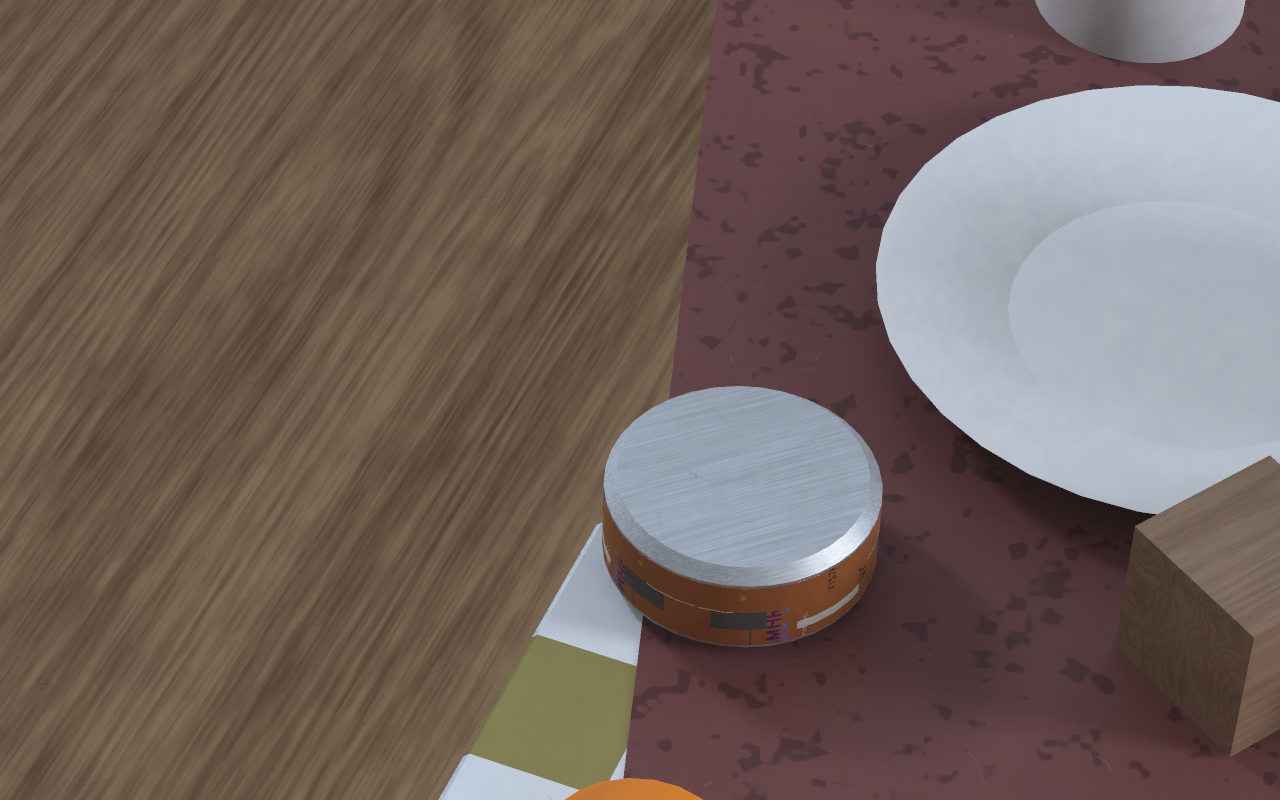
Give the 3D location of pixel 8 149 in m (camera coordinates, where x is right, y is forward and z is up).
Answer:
(-0.426, 2.619, 0.169)

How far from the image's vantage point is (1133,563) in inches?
45.34

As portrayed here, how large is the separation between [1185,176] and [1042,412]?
130mm

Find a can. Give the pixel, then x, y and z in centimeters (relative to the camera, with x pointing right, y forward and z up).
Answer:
[741,516], at (3.0, 116.6, -3.5)

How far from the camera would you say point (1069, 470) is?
1.21 m

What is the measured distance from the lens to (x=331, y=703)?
89.58 inches

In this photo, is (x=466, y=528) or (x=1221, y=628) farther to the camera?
(x=466, y=528)

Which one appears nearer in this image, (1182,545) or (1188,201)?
(1182,545)

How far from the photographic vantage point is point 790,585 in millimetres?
1154

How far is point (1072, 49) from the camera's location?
1382 millimetres

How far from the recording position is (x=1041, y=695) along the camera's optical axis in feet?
3.82

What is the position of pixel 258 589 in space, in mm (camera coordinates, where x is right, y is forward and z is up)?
(-230, 2338, -114)

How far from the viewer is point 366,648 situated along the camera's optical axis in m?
2.31

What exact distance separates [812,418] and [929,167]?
14.6 cm

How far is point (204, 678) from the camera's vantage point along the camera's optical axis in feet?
7.50

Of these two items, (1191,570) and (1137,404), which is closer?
(1191,570)

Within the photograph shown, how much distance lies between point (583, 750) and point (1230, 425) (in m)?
0.25

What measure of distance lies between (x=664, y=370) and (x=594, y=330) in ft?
0.19
